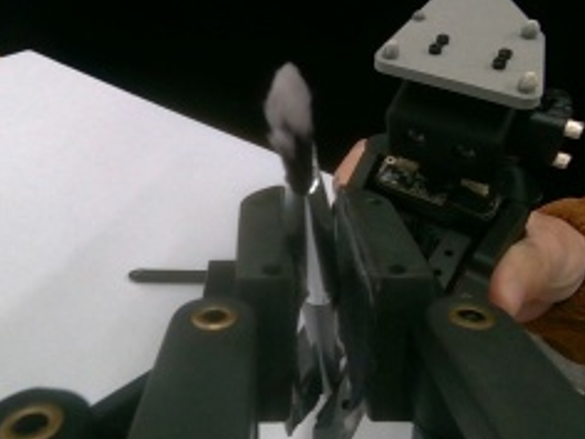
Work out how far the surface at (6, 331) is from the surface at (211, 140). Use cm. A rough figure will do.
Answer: 28 centimetres
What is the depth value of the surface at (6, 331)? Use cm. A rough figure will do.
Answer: 26 centimetres
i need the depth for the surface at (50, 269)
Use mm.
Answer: 303 millimetres
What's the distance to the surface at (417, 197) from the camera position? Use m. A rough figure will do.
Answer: 0.21 metres
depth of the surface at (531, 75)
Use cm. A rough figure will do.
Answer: 16 centimetres
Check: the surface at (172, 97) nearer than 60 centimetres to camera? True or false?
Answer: false
